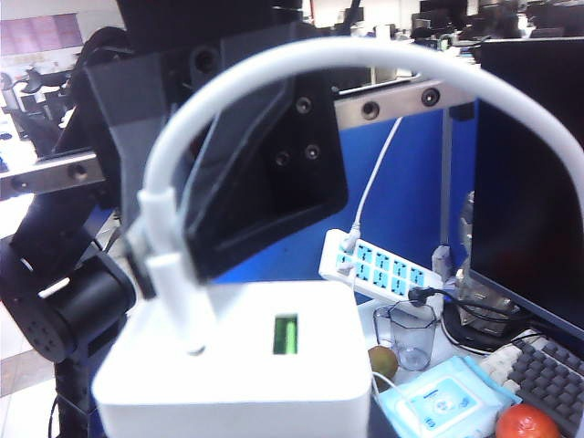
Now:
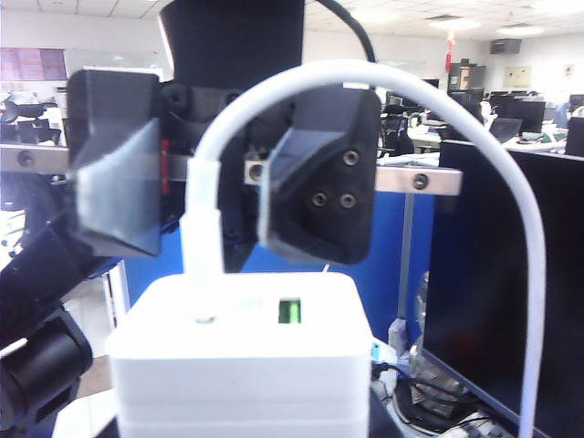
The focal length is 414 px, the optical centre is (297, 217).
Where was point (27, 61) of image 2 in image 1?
[43, 30]
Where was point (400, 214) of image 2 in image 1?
[437, 137]
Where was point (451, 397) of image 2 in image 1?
[502, 315]
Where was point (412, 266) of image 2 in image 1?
[454, 191]
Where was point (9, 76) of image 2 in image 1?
[28, 47]
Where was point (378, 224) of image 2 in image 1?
[415, 150]
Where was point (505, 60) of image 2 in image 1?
out of view
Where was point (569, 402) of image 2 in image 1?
out of view
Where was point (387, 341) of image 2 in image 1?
[431, 268]
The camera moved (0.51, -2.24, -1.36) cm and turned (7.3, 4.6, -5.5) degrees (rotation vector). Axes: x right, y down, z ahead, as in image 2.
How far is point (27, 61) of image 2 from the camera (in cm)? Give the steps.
Match in image 1: (43, 30)
Lens distortion: small
Without the rotation = (43, 30) rotated by (-7.3, -4.6, 5.5) degrees = (27, 58)
Disparity in y = 58 - 61 = -3 px, too small to triangulate
Estimated depth: about 450.4 cm
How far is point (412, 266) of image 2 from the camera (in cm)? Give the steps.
Match in image 1: (454, 191)
Lens distortion: small
Without the rotation = (454, 191) rotated by (-7.3, -4.6, 5.5) degrees = (417, 257)
Disparity in y = 257 - 266 = -9 px, too small to triangulate
Estimated depth: about 93.5 cm
